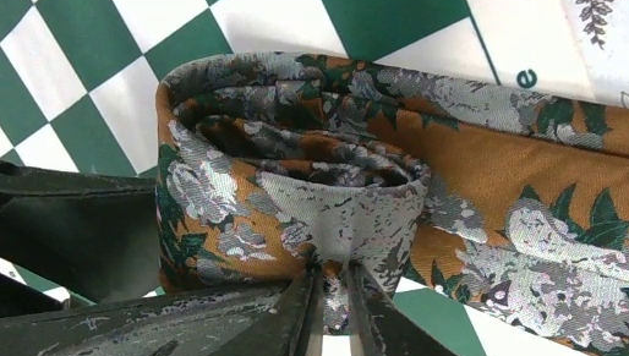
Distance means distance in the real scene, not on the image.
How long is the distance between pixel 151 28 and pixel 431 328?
5.61 inches

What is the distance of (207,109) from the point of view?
0.482 ft

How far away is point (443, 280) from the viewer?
161mm

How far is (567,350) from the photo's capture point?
0.518 feet

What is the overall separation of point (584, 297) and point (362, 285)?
0.215 feet

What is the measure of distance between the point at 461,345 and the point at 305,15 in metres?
0.12

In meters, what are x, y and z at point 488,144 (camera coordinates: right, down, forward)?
(0.046, -0.009, 0.137)

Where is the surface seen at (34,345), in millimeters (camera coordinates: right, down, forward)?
(-64, 39, 122)

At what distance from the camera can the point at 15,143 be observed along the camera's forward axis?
26.0 cm

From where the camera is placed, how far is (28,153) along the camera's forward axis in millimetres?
257

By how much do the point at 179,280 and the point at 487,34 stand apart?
10.7 centimetres

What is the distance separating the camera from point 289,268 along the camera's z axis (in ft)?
0.45

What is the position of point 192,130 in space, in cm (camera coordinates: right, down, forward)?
(-3.2, -1.2, 14.2)

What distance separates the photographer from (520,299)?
14.9 centimetres

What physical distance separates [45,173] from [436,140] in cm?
12.7

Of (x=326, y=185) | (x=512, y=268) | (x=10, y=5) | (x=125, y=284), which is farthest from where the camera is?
(x=10, y=5)

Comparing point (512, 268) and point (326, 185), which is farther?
point (512, 268)

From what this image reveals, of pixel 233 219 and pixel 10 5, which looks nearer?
pixel 233 219

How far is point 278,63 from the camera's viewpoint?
159mm

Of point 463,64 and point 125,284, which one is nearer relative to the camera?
point 463,64

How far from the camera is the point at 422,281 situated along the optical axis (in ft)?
0.55

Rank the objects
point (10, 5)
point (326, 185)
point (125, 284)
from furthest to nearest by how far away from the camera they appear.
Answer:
point (10, 5) > point (125, 284) > point (326, 185)
